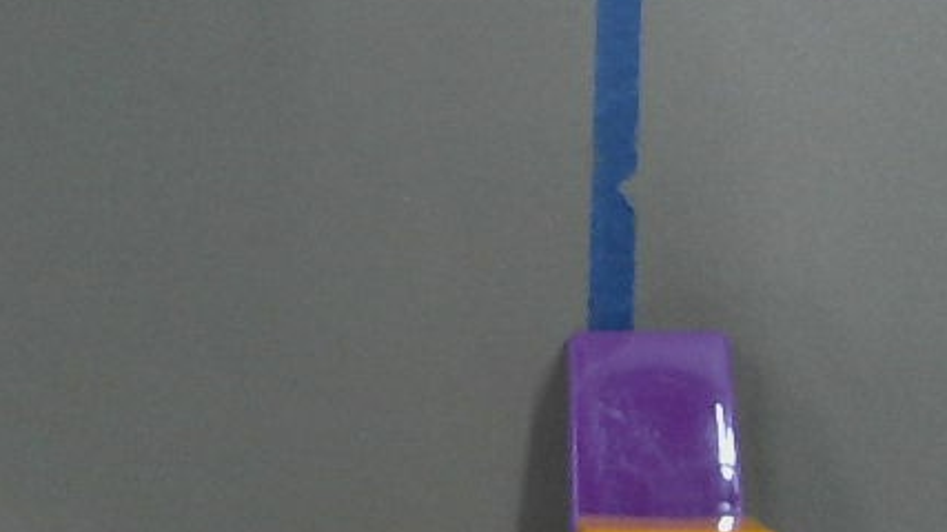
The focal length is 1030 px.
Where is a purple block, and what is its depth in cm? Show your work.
Pixel: (650, 393)
Opposite edges: (573, 425), (735, 425)
Span in pixels = 735 − 573 = 162 px
True span ≈ 3.0 cm
Distance = focal length × true span / span in pixels = 1030 × 3.0 / 162 = 19.1 cm
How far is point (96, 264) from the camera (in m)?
0.21
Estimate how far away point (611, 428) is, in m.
0.19
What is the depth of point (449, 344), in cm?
21.5
